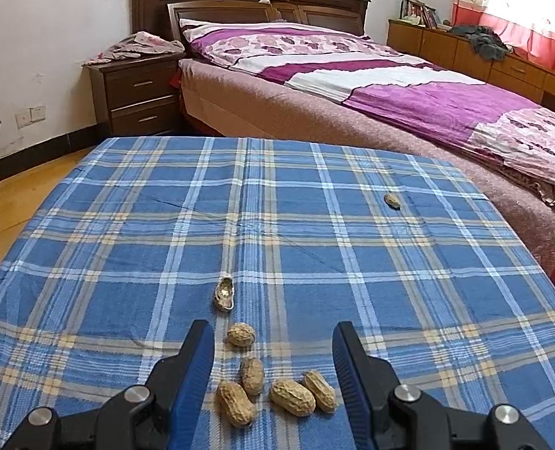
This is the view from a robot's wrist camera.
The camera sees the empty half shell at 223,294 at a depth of 24.4 centimeters.
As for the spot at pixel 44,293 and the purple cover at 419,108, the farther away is the purple cover at 419,108.
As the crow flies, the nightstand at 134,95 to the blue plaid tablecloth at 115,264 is 153.0 centimeters.
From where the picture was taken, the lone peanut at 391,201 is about 37.4 centimeters away.
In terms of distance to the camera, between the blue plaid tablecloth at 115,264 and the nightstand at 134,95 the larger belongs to the nightstand.
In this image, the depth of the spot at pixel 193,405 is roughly 8.2 centimeters.
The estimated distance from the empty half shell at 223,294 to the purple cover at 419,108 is 90.8 centimeters.
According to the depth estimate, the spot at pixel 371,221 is 34.7 centimeters from the camera.
